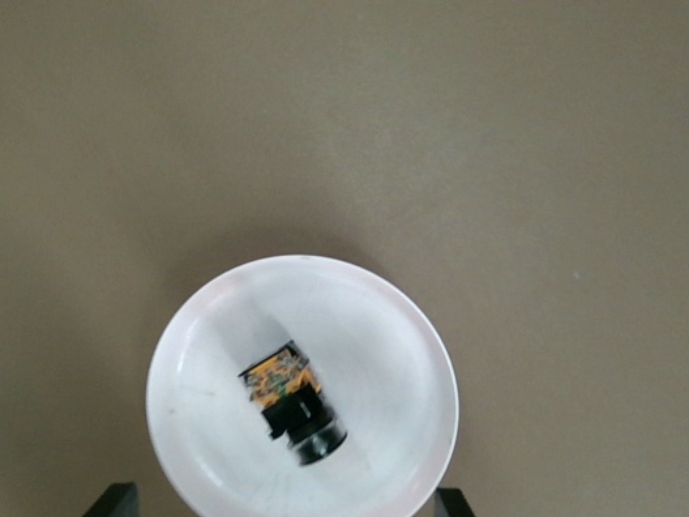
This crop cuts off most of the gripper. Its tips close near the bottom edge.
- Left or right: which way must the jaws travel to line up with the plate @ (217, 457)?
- left
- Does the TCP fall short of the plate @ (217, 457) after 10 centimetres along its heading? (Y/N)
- Y
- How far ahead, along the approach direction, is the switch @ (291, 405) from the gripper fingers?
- 4.4 inches
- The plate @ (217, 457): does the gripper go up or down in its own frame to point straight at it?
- down
